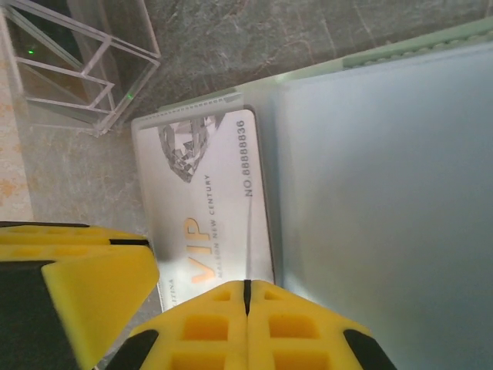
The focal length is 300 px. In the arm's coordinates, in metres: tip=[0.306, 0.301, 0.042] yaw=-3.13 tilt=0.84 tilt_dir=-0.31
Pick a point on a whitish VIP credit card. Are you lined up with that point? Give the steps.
Whitish VIP credit card: at (199, 163)
Going straight down, the gripper lands at: (278, 280)
Gap right in the picture ≈ -0.027 m
Gap up in the picture ≈ 0.038 m
Picture right, in the arm's axes = (cos(yaw), sin(yaw)) = (cos(-3.13), sin(-3.13)) = (-1.000, -0.012)
Picture up, in the arm's axes = (-sin(yaw), cos(yaw)) = (0.012, -1.000)
Move = gap right × picture right + gap up × picture up = -0.027 × (-1.000, -0.012) + 0.038 × (0.012, -1.000) = (0.027, -0.038) m
New position = tip + move = (0.306, 0.301) + (0.027, -0.038) = (0.333, 0.263) m
Length of the move = √(0.027² + (-0.038)²) = 0.047 m
Lined up (within 0.02 m)? 0.047 ≥ 0.02, so no
